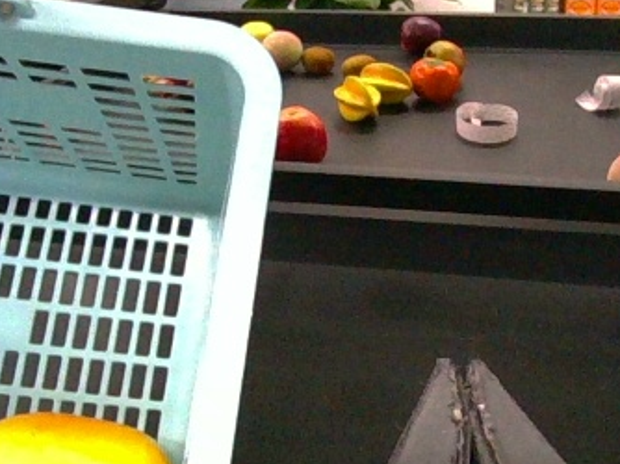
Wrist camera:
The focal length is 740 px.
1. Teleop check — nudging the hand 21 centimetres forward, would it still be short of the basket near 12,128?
Yes
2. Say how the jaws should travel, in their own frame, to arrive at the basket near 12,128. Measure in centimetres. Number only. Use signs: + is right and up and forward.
[-22.4, -10.3, 31.8]
